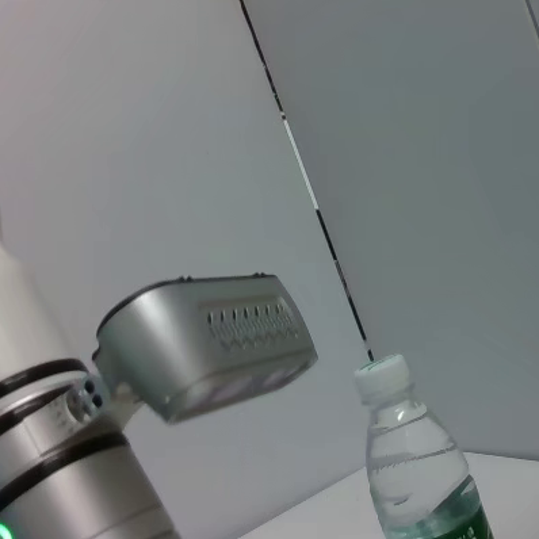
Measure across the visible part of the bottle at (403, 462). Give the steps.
Real size: about 5.2 cm
Edge pixels: (369, 474), (455, 445)
Apparent size = sqrt((455 - 369)^2 + (474 - 445)^2) = 91 px
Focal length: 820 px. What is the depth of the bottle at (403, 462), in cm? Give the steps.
Distance = focal length * real size / apparent size = 820 * 5.2 / 91 = 46.9 cm
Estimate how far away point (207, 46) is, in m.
0.901
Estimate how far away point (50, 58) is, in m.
0.824
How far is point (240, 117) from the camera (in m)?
0.908
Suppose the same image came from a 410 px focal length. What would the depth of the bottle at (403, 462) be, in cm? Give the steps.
Distance = focal length * real size / apparent size = 410 * 5.2 / 91 = 23.4 cm
